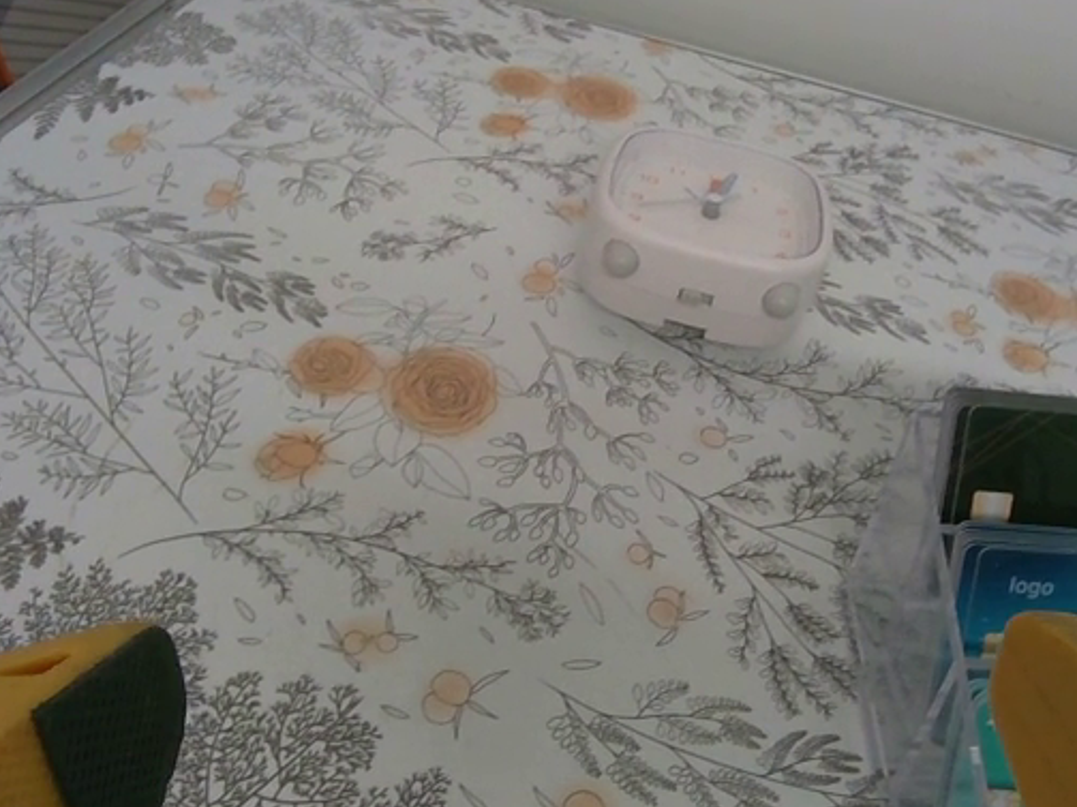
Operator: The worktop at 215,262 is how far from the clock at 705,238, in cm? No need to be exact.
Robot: 19 cm
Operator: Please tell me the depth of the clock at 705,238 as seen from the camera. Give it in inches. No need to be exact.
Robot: 12 in
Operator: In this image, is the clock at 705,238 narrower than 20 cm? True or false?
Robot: True
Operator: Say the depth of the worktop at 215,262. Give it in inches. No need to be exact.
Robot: 13 in
